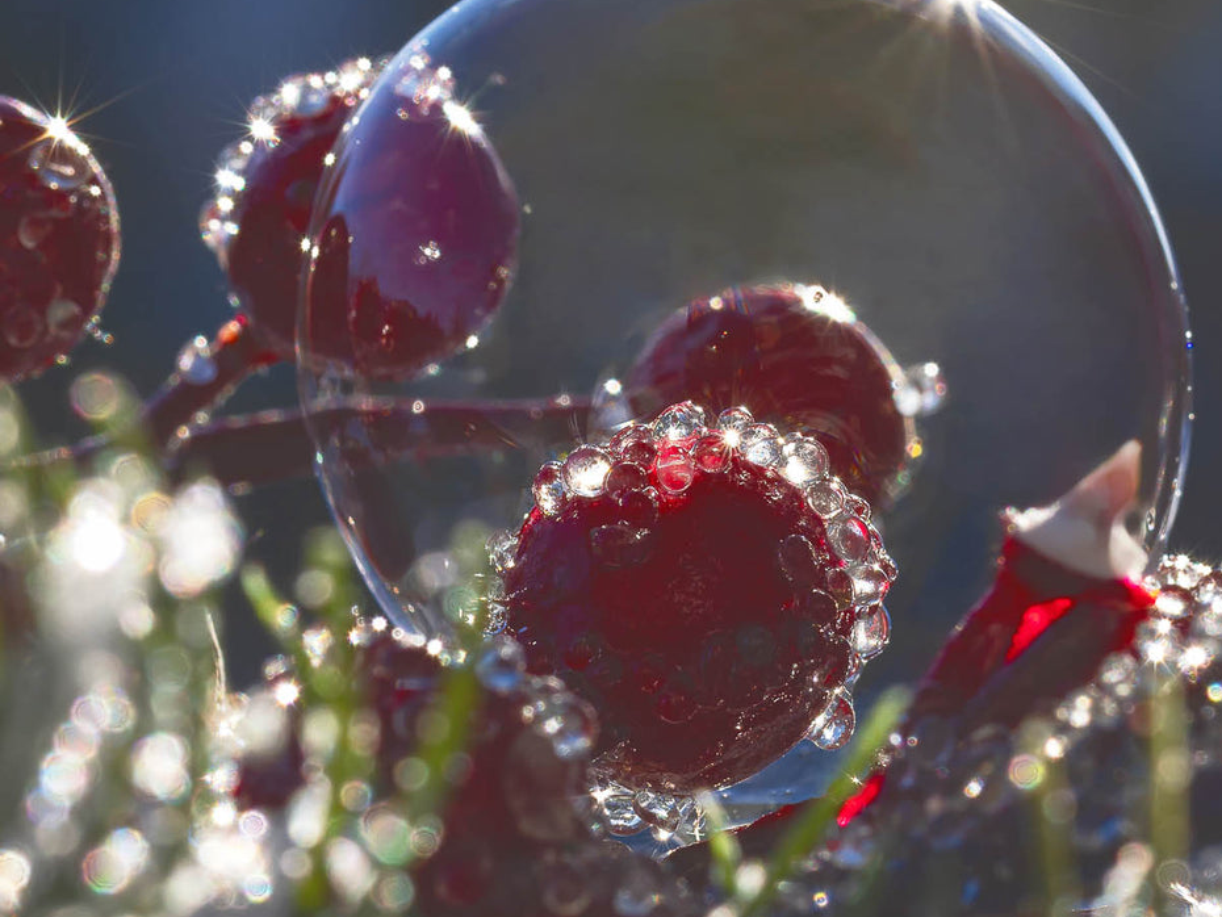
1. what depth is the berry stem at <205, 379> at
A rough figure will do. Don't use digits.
nine centimetres
